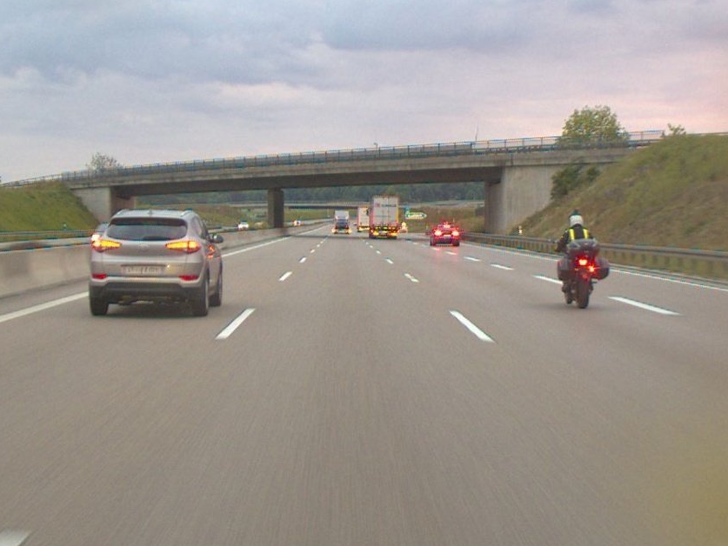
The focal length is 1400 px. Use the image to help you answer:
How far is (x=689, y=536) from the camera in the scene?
722 centimetres

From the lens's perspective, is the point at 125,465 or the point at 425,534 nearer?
the point at 425,534

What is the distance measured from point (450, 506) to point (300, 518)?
2.94 feet

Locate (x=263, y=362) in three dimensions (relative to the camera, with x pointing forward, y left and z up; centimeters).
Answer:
(1616, 115, -97)

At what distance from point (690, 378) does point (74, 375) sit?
6.41 meters

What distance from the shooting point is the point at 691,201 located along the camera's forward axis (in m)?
70.5

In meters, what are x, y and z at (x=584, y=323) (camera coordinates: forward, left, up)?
(22.76, -3.58, -0.78)

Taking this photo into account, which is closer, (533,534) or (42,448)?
(533,534)

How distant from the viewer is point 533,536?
23.7ft

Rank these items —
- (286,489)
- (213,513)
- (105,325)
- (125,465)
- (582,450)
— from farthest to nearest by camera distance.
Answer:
(105,325), (582,450), (125,465), (286,489), (213,513)

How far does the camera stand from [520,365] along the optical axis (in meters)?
15.8

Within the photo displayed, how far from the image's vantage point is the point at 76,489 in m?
8.41

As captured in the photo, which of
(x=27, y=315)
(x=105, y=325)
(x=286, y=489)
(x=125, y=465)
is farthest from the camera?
(x=27, y=315)

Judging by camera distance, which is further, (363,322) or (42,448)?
(363,322)

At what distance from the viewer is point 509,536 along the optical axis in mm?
7230

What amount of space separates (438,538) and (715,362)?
9.98 m

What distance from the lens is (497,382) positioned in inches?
556

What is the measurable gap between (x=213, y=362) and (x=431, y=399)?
4.06 m

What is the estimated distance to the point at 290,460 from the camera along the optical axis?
9620 mm

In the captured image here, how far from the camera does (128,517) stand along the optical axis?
7.65 metres

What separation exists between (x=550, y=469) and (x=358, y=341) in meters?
9.95

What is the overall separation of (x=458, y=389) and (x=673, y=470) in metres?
4.60

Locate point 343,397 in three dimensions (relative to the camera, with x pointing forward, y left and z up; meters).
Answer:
(12.93, 0.18, -1.09)
